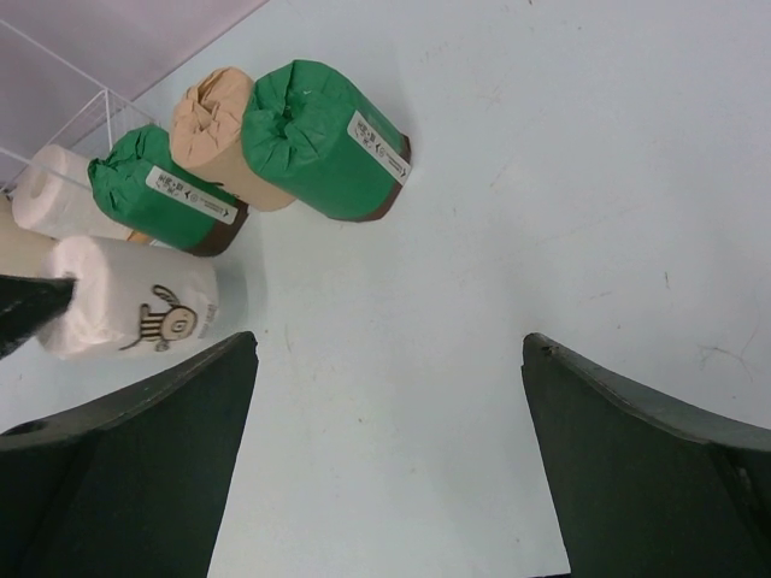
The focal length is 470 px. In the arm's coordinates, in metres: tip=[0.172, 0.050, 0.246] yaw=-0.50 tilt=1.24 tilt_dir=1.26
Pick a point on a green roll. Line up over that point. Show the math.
Green roll: at (317, 139)
Going straight down, the gripper lands at: (542, 396)
Gap right in the picture ≈ -0.123 m
Gap up in the picture ≈ 0.188 m
Picture right, in the arm's axes = (cos(yaw), sin(yaw)) = (cos(-0.50), sin(-0.50)) = (0.878, -0.479)
Picture up, in the arm's axes = (-sin(yaw), cos(yaw)) = (0.479, 0.878)
Move = gap right × picture right + gap up × picture up = -0.123 × (0.878, -0.479) + 0.188 × (0.479, 0.878) = (-0.018, 0.224) m
Goal = tip + move = (0.172, 0.050) + (-0.018, 0.224) = (0.154, 0.274) m
Distance to move = √((-0.018)² + 0.224²) = 0.225 m
Lined up already (within 0.02 m)? 0.225 ≥ 0.02, so no
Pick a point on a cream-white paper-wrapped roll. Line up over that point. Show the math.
Cream-white paper-wrapped roll: at (146, 300)
Going straight down, the gripper lands at: (542, 396)
Gap right in the picture ≈ -0.275 m
Gap up in the picture ≈ 0.078 m
Picture right, in the arm's axes = (cos(yaw), sin(yaw)) = (cos(-0.50), sin(-0.50)) = (0.878, -0.479)
Picture up, in the arm's axes = (-sin(yaw), cos(yaw)) = (0.479, 0.878)
Move = gap right × picture right + gap up × picture up = -0.275 × (0.878, -0.479) + 0.078 × (0.479, 0.878) = (-0.204, 0.200) m
Goal = tip + move = (0.172, 0.050) + (-0.204, 0.200) = (-0.032, 0.250) m
Distance to move = √((-0.204)² + 0.200²) = 0.286 m
Lined up already (within 0.02 m)? 0.286 ≥ 0.02, so no
